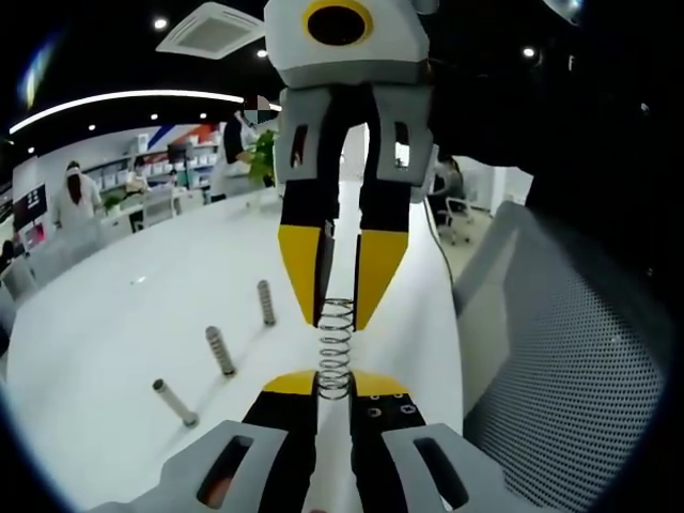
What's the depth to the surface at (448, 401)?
approx. 16.1 cm
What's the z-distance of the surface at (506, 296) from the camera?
approx. 22.3 cm
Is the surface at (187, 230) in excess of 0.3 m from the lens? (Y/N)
Y
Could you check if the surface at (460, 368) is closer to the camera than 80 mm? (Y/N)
N
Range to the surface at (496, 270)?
approx. 26.1 cm
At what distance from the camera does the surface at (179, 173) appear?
approx. 294.6 cm
